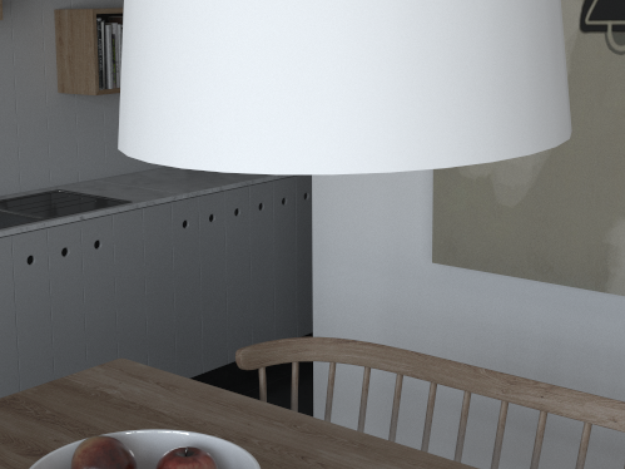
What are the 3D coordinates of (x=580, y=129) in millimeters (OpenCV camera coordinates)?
(645, -254, 2724)

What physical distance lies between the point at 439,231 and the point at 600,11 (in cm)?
73

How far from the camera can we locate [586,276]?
2784mm

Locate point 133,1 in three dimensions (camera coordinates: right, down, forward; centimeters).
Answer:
(-17, -21, 100)

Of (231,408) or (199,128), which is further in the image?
(231,408)

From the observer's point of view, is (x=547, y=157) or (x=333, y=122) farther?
(x=547, y=157)

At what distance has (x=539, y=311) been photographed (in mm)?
2951

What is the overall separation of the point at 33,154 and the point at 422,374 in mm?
2677

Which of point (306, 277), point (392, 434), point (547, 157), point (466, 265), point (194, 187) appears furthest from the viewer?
point (306, 277)

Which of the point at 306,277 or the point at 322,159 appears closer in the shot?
the point at 322,159

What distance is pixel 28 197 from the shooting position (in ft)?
14.3

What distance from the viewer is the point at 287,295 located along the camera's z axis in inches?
196

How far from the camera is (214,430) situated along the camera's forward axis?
2029 millimetres

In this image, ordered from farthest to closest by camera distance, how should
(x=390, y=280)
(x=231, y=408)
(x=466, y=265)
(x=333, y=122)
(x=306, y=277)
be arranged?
(x=306, y=277), (x=390, y=280), (x=466, y=265), (x=231, y=408), (x=333, y=122)

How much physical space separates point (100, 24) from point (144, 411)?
2.59 metres

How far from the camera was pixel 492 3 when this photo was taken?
930mm

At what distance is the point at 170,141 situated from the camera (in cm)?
97

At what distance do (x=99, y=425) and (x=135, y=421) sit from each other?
0.07m

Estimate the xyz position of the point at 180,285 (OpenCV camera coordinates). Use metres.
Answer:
(-0.53, 0.20, 4.44)

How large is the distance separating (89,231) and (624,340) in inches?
79.5

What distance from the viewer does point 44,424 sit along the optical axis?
6.74 feet

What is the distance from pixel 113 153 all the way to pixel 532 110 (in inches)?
157

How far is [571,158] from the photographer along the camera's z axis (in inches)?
108
